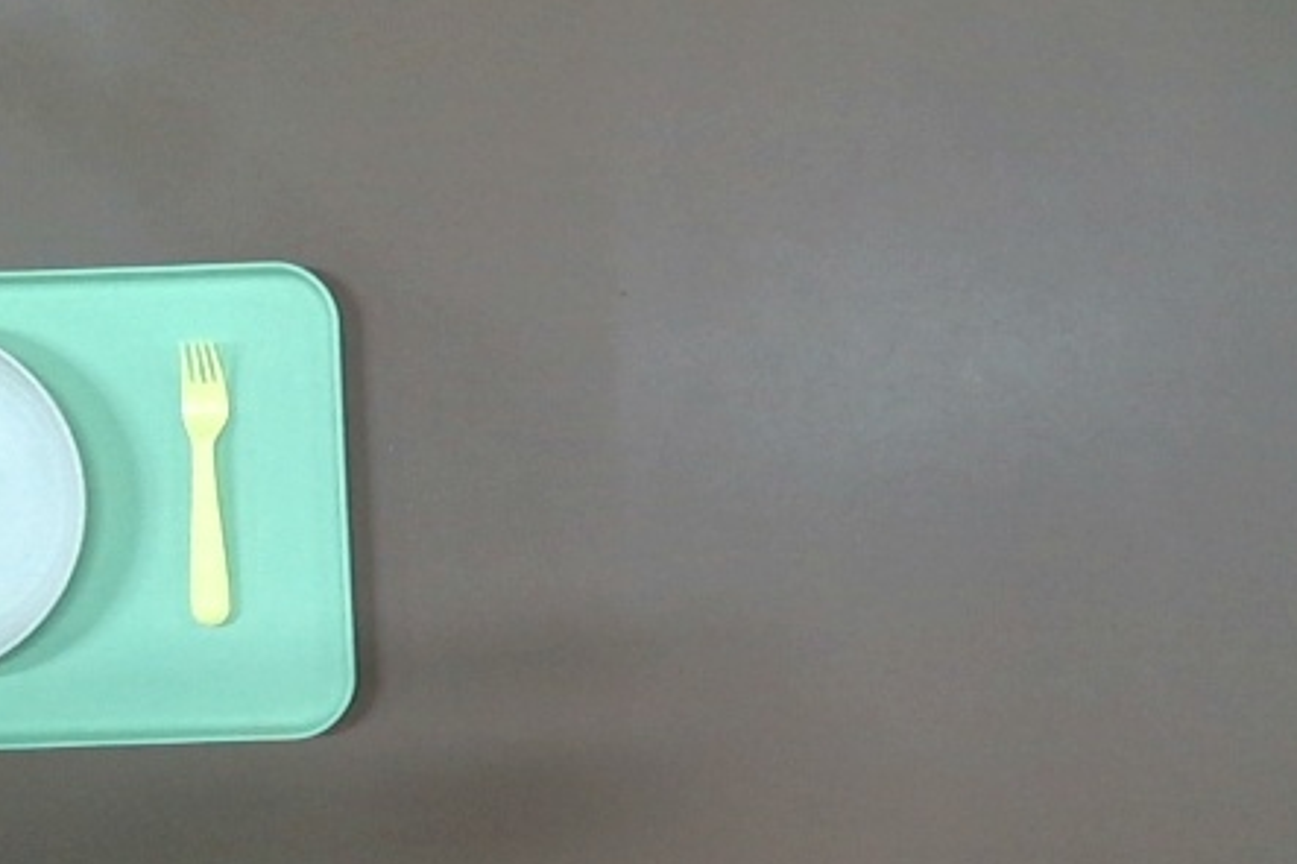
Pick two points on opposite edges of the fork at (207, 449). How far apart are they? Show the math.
Real size: about 15.8 cm
Opposite edges: (203, 343), (216, 624)
Apparent size = sqrt((216 - 203)^2 + (624 - 343)^2) = 281 px
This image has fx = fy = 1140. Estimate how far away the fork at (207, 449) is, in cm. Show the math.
Distance from the camera = focal length * real size / apparent size = 1140 * 15.8 / 281 = 64.1 cm
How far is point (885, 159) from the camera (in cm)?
63.5
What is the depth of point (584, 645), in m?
0.642
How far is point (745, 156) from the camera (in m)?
0.635
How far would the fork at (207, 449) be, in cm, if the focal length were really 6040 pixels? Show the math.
Distance from the camera = focal length * real size / apparent size = 6040 * 15.8 / 281 = 339.6 cm
